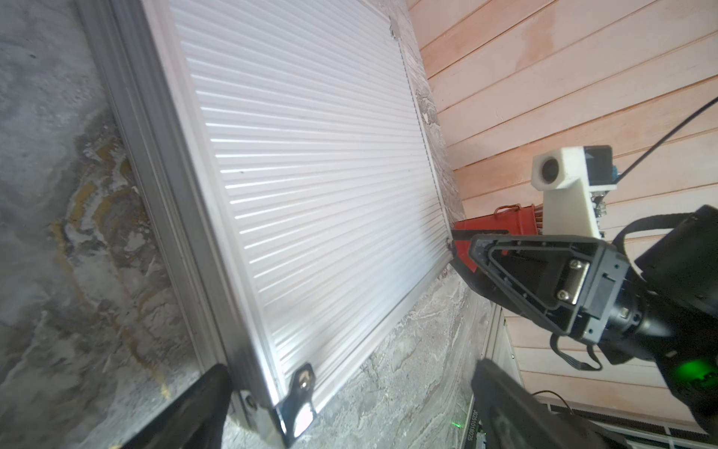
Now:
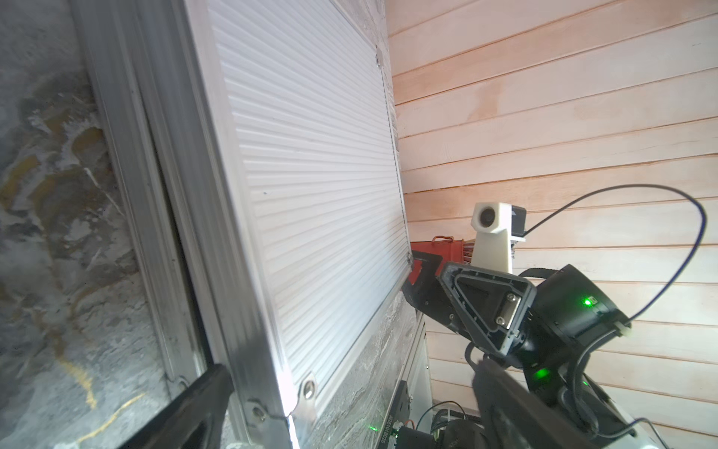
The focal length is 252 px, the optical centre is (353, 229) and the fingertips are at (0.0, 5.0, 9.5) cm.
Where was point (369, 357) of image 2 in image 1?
[439, 348]
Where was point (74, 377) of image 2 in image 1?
[148, 371]
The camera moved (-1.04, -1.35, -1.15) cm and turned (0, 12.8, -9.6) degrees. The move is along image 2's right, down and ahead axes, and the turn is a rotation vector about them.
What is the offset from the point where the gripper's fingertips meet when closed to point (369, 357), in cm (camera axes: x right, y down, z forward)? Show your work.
Same point in image 1: (439, 348)
Lens distortion: small
Without the rotation = (439, 348) rotated by (0, -12.8, 9.6) degrees = (360, 351)
Parallax in x = 360 - 369 = -9 px, too small to triangulate
Depth ≈ 34.0 cm
Right of the camera ≈ 2.3 cm
Down from the camera ≈ 16.2 cm
Offset = (right, down, depth) - fingertips = (2.3, 16.2, 34.0) - (0.0, 5.0, 9.5) = (2.3, 11.2, 24.5) cm
Between the fingers? no
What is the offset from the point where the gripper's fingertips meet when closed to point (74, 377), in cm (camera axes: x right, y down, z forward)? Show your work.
Same point in image 1: (148, 371)
Lens distortion: small
Without the rotation = (148, 371) rotated by (0, -12.8, 9.6) degrees = (1, 358)
Parallax in x = 1 - 74 = -73 px
Pixels from centre = 1 - 353 = -352 px
Depth = (focal length × move right - pixels from centre × move ahead) / parallax = (252 × (-1.04) - (-352) × (-1.15)) / (-73) = (-262.08 - 404.8) / (-73) = -666.88 / (-73) = 9.1 cm
Right of the camera ≈ -10.2 cm
Down from the camera ≈ 5.0 cm
Offset = (right, down, depth) - fingertips = (-10.2, 5.0, 9.1) - (0.0, 5.0, 9.5) = (-10.2, 0.0, -0.4) cm
Between the fingers? no
